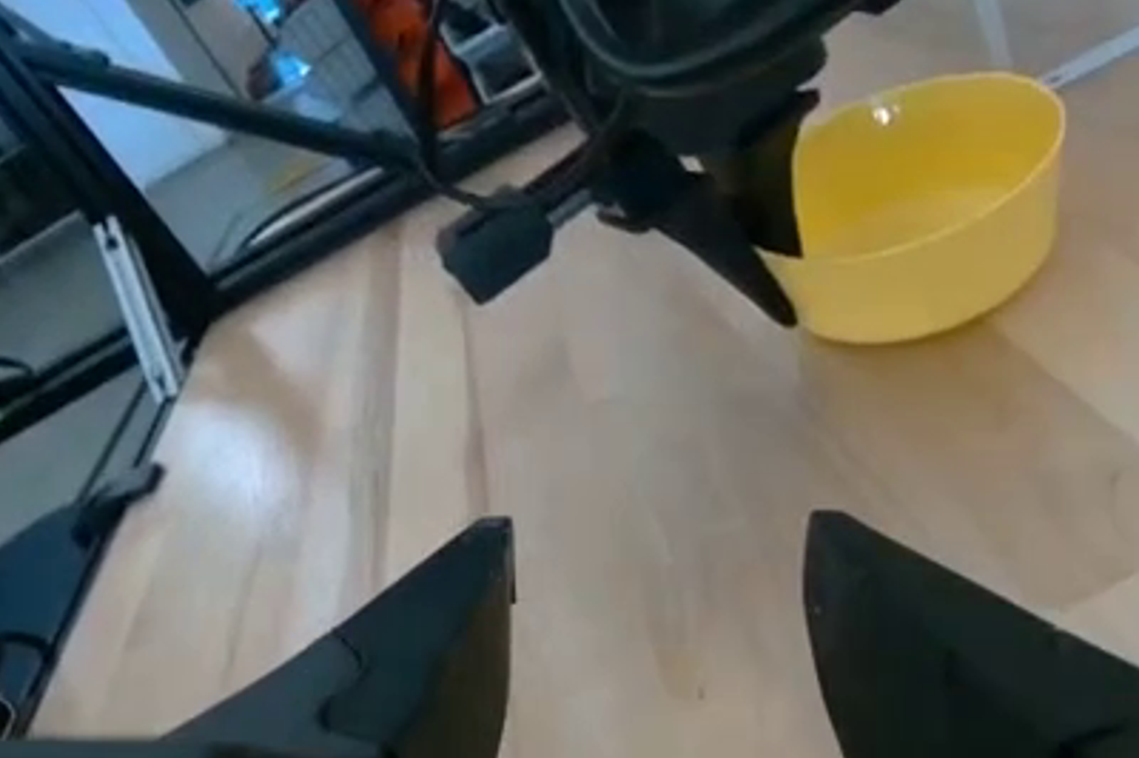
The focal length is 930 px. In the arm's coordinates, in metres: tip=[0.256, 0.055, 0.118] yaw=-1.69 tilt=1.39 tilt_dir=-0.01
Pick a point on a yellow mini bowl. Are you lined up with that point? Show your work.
Yellow mini bowl: pixel (929, 163)
Where the gripper would land if it went straight down: below the picture
Offset right in the picture ≈ 0.091 m
Offset up in the picture ≈ 0.264 m
Picture right, in the arm's axes = (cos(yaw), sin(yaw)) = (cos(-1.69), sin(-1.69)) = (-0.119, -0.993)
Picture up, in the arm's axes = (-sin(yaw), cos(yaw)) = (0.993, -0.119)
Move = offset right × picture right + offset up × picture up = 0.091 × (-0.119, -0.993) + 0.264 × (0.993, -0.119) = (0.251, -0.122) m
Goal = tip + move = (0.256, 0.055) + (0.251, -0.122) = (0.507, -0.067) m
Length of the move = √(0.251² + (-0.122)²) = 0.279 m
Lined up (within 0.02 m)? 0.279 ≥ 0.02, so no
